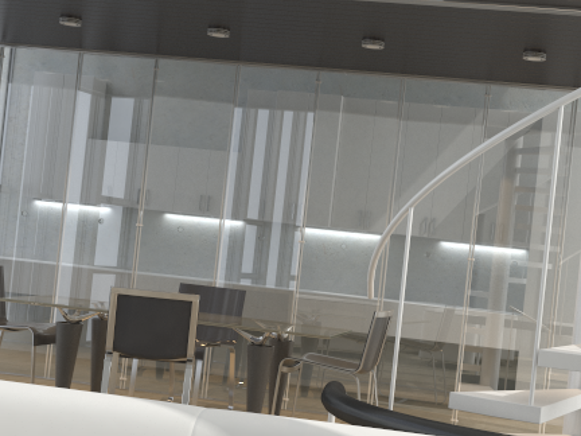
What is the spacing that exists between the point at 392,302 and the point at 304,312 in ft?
2.27

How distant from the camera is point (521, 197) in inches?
356

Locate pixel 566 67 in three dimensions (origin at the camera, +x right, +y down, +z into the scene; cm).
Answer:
(190, -103, 815)

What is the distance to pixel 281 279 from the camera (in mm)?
9385

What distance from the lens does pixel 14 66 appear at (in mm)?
9928

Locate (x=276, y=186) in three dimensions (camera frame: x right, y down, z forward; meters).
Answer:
(-0.11, -0.25, 9.44)

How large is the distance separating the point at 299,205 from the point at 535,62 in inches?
89.5

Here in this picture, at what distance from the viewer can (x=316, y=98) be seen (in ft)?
30.8

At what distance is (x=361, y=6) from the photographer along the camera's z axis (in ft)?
22.6

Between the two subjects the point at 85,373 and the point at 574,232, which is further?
the point at 85,373

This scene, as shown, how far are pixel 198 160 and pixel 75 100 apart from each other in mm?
1162

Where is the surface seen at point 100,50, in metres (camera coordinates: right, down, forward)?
(-1.54, -1.36, 9.78)

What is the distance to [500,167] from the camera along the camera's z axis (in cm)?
908

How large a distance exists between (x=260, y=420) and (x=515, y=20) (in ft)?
12.3

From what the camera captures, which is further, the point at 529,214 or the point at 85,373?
the point at 85,373

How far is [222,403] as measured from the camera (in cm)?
939

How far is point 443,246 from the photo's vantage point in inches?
360

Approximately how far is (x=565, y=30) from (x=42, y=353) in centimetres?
514

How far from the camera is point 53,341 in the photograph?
8.33 m

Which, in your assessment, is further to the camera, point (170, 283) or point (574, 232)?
point (170, 283)

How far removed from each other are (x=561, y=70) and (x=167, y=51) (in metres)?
3.09
